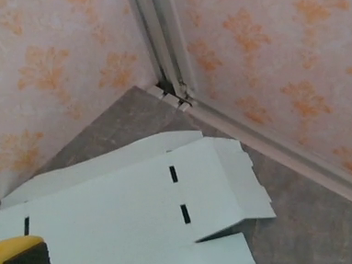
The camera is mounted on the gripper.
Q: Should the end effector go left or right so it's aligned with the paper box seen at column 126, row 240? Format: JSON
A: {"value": "left"}
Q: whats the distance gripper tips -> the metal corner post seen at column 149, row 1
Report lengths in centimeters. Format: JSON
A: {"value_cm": 35.9}
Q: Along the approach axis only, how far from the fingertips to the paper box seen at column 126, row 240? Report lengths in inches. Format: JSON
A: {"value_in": 6.7}
